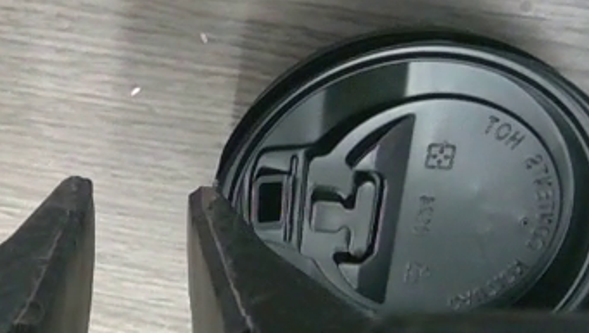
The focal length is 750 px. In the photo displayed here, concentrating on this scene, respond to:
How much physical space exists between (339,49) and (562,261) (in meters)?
0.069

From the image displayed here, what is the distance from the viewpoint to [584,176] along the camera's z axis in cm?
17.6

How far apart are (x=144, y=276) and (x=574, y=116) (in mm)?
121

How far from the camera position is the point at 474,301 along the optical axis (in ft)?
0.623

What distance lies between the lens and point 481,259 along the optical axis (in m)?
0.185

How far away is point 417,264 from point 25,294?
4.65 inches

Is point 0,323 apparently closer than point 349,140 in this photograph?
Yes

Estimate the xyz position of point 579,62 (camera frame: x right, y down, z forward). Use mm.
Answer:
(64, -24, 185)

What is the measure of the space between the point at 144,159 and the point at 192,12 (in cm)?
4.4

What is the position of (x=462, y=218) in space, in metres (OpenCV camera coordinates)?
(0.037, 0.011, 0.182)

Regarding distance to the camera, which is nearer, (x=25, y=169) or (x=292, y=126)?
(x=292, y=126)

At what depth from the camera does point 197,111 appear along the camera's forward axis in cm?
19.2

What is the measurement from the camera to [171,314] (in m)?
0.226

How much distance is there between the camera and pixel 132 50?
0.183 metres

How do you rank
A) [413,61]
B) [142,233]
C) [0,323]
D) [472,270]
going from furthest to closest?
[142,233] → [472,270] → [413,61] → [0,323]

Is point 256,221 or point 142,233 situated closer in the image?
point 256,221

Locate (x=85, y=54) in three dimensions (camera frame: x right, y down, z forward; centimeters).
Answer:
(-5.3, -2.9, 18.4)

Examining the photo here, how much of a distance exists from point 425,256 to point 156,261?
0.251 ft

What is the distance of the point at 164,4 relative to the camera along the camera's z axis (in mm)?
178

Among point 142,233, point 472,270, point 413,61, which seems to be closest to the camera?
point 413,61

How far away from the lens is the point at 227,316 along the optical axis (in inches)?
3.32

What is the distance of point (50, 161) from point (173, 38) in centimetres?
5.2

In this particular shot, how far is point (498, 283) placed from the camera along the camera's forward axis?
18.8 centimetres
